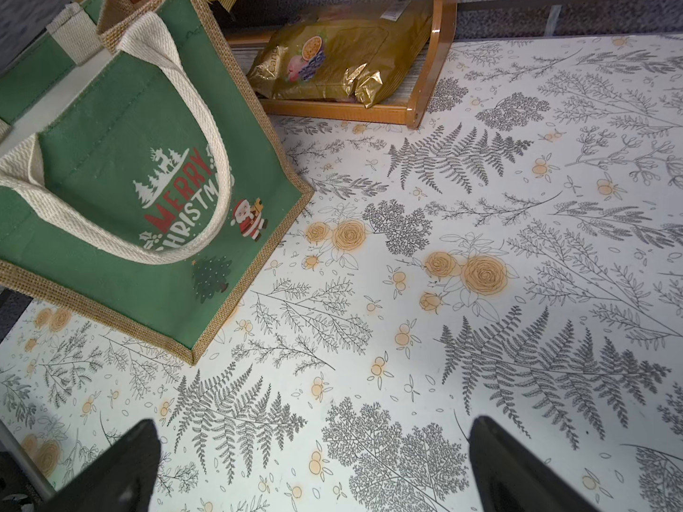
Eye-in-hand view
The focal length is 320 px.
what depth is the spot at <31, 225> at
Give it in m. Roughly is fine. 0.19 m
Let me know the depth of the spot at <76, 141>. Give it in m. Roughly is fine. 0.19 m
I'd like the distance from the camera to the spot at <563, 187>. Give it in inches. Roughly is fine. 14 in
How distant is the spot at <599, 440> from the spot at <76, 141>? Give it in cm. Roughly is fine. 42 cm
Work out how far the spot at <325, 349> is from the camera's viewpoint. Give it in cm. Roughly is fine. 32 cm
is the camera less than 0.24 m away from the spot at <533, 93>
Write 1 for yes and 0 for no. 0
